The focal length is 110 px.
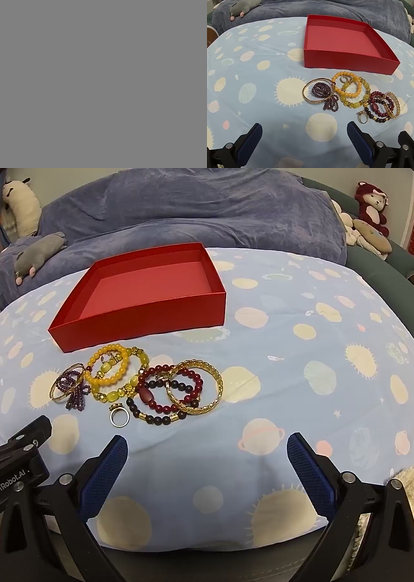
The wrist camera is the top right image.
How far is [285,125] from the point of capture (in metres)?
0.157

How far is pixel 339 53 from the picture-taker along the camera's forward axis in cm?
20.0

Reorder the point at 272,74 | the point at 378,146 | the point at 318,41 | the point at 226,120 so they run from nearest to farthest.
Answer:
1. the point at 378,146
2. the point at 226,120
3. the point at 272,74
4. the point at 318,41

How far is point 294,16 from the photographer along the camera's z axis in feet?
2.495

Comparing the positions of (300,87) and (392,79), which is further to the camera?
(392,79)

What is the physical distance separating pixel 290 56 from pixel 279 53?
0.109 ft

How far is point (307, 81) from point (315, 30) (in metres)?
0.229

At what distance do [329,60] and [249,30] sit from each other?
418 mm

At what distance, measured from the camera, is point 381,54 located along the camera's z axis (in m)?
0.268

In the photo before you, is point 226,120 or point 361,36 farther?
point 361,36

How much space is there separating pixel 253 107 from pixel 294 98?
80 mm

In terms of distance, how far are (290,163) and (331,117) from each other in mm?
100

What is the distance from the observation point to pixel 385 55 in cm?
24.5

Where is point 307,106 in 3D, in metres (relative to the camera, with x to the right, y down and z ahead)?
(-0.004, 0.038, 0.180)

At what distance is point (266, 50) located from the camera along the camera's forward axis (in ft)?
0.893

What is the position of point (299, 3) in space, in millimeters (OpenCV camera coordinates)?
(-92, -814, 827)

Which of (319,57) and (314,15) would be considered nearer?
(319,57)

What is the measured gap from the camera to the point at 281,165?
4.60 inches

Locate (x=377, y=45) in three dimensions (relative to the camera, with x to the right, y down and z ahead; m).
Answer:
(0.227, -0.134, 0.287)

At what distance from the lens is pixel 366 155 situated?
6.1 centimetres

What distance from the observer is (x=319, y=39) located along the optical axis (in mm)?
304

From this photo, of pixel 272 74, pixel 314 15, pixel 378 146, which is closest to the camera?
pixel 378 146

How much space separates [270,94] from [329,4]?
3.314 feet
